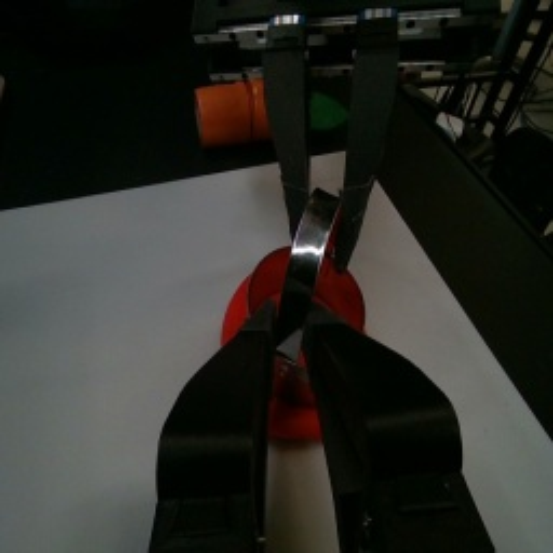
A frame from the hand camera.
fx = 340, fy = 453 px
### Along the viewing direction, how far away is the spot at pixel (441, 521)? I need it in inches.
It's about 2.6 inches away.

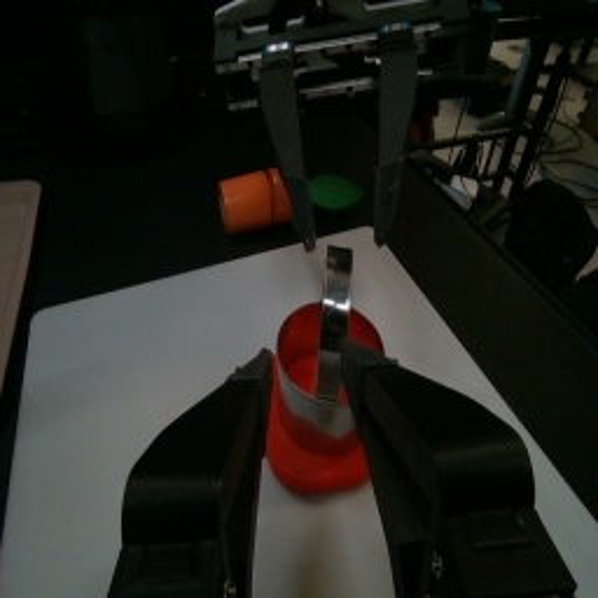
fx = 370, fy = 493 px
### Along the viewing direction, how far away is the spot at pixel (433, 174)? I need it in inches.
It's about 26.7 inches away.

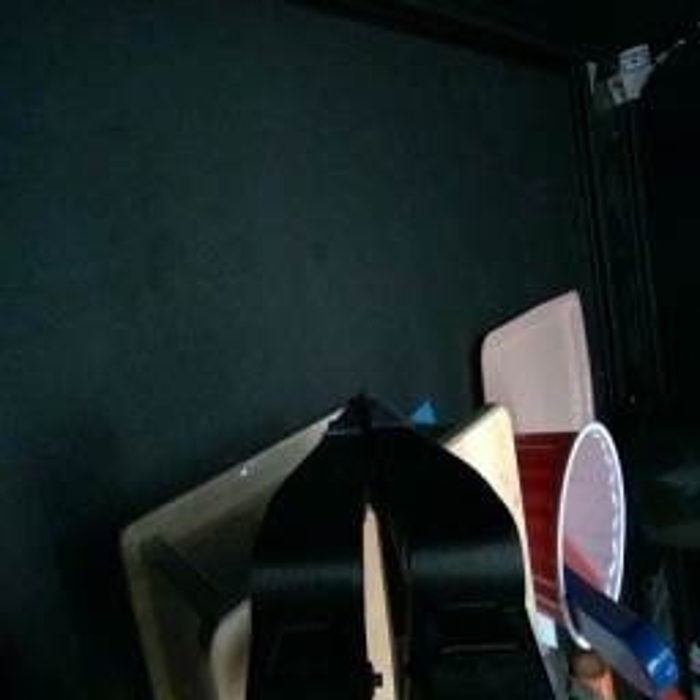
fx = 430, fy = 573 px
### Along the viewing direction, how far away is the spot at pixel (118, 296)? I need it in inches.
It's about 7.2 inches away.

